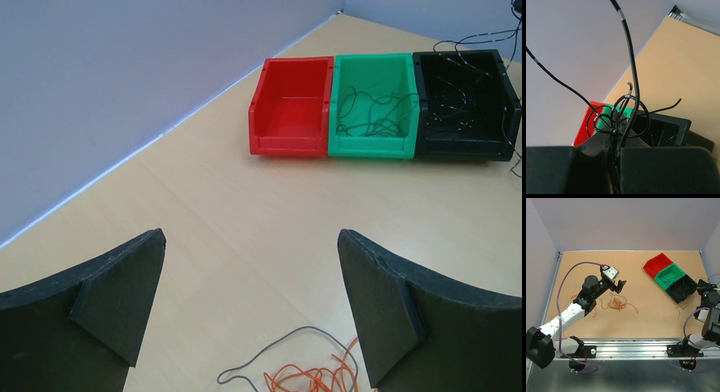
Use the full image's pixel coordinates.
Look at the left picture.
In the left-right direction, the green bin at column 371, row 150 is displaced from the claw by 6 inches right.
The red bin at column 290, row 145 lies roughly 14 inches from the fingertips.
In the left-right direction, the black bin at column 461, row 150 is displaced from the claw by 11 inches right.
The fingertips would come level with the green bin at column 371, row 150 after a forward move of 10 inches.
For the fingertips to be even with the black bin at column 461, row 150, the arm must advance 10 inches.
